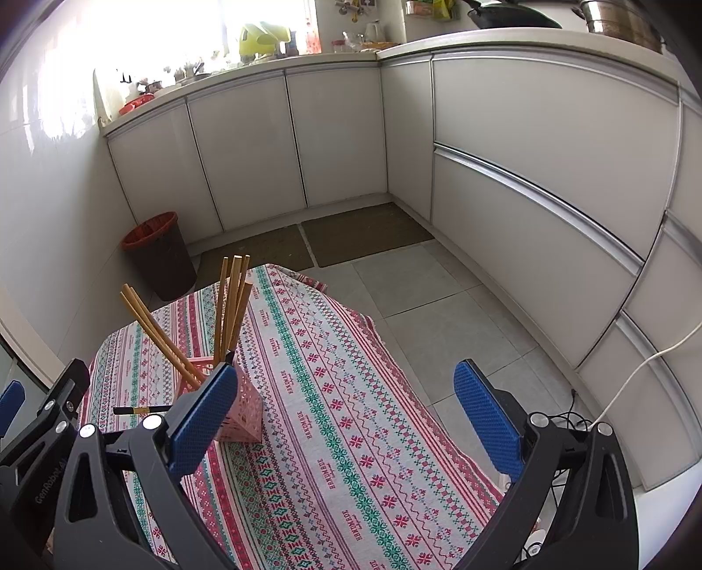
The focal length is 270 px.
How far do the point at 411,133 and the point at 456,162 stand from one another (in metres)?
0.28

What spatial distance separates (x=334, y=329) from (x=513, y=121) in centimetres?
59.1

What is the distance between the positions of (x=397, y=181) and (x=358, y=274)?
0.50m

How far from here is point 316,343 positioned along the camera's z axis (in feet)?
1.33

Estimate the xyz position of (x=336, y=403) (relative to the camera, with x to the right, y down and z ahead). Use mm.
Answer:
(-14, 146, 327)

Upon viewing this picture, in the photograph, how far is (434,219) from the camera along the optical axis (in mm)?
943

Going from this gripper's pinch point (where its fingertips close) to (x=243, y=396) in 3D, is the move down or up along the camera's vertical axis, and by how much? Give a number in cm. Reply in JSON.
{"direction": "down", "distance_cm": 8.3}

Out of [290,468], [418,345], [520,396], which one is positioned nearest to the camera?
[290,468]

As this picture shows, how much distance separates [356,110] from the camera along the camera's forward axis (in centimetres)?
95.1

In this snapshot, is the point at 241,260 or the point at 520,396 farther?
the point at 520,396

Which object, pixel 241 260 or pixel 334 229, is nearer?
pixel 241 260

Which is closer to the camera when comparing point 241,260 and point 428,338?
point 241,260

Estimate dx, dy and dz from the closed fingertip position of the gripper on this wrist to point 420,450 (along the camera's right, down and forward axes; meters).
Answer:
(0.084, 0.148, 0.135)

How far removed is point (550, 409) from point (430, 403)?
320 mm

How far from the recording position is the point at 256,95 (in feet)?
2.60

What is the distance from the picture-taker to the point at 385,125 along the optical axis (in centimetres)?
101.3

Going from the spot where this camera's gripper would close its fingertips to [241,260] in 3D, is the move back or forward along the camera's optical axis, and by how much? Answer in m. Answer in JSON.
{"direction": "forward", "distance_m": 0.099}

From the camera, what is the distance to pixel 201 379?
272mm

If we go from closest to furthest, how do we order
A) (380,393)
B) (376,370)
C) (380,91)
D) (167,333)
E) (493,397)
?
1. (493,397)
2. (380,393)
3. (376,370)
4. (167,333)
5. (380,91)

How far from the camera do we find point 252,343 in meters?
0.41

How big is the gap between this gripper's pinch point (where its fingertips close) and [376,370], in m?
0.24

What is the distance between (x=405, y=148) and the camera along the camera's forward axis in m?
0.94

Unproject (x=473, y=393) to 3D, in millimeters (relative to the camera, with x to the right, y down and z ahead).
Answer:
(48, 40, 90)

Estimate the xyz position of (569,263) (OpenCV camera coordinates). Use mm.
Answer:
(470, -57, 426)

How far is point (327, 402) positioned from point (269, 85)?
1.07m

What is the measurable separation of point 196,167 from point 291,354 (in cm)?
93.4

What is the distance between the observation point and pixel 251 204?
3.563 ft
